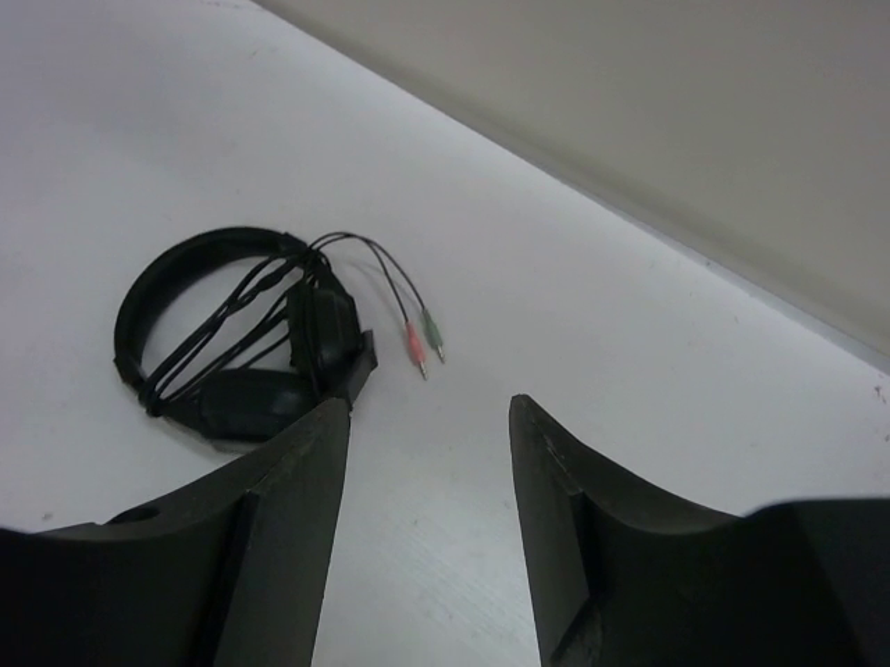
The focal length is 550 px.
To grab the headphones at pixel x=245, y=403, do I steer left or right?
left
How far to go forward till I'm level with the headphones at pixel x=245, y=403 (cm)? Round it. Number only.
11
